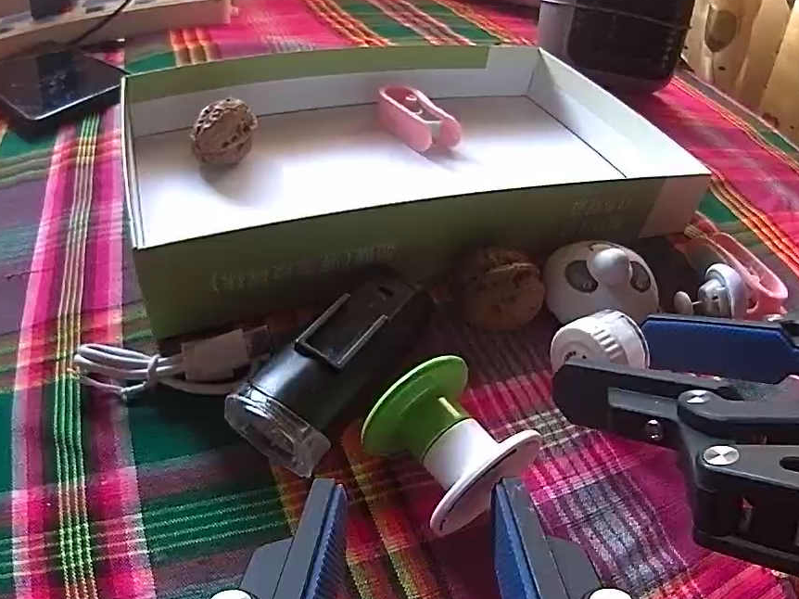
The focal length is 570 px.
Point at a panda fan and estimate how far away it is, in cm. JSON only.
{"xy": [601, 281], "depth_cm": 18.9}
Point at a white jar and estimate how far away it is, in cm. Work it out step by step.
Position in the image: (599, 338)
Edges: (550, 344), (642, 338)
Size in pixels = sqrt((642 - 550)**2 + (344 - 338)**2) = 92 px
Actual size ~ 2.8 cm
Distance = focal length * actual size / size in pixels = 570 * 2.8 / 92 = 17.3 cm
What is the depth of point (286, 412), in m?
0.13
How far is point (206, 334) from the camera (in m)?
0.17
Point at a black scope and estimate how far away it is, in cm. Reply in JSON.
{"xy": [325, 369], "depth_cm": 14.3}
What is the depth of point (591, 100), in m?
0.29
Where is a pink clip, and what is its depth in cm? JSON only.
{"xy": [420, 119], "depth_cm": 25.3}
